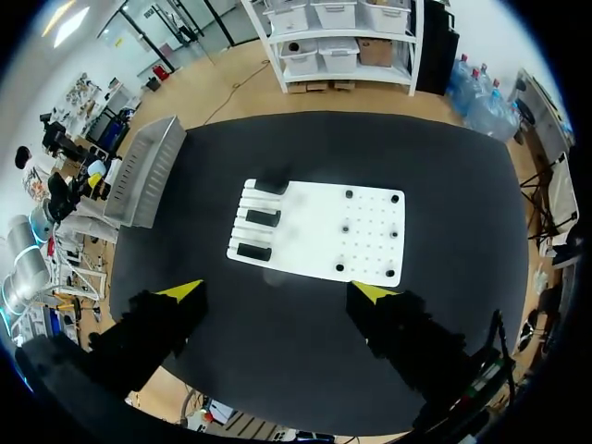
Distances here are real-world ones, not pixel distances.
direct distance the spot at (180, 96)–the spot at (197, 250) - 2849 millimeters
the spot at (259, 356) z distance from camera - 275 millimeters
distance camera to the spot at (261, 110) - 1536 millimeters
